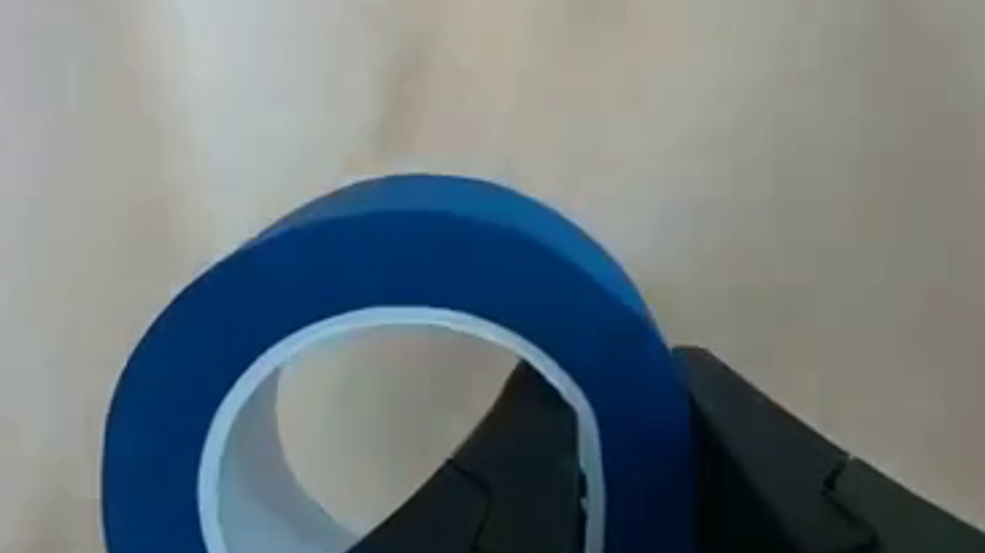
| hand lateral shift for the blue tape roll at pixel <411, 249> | 0.024 m to the left |
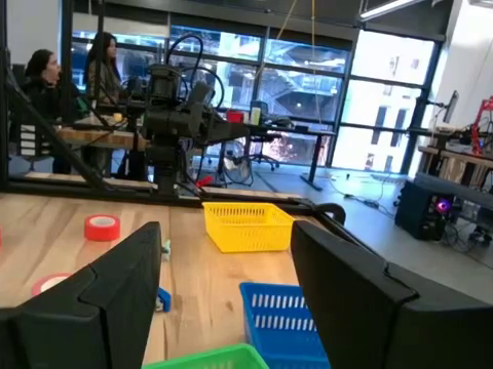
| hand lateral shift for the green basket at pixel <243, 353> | 0.022 m to the right |
